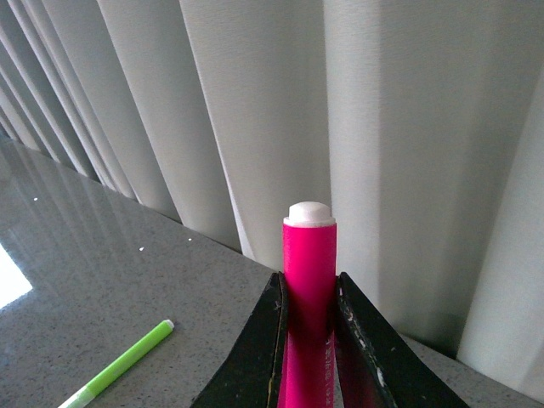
distance camera to the pink pen at x=310, y=254	3 inches
the spot at pixel x=115, y=392 depth	13 inches
viewer distance to the spot at pixel x=427, y=299	14 inches
range to the spot at pixel x=190, y=349	14 inches
d(the spot at pixel x=351, y=35, the pink pen at x=310, y=254)	7 inches
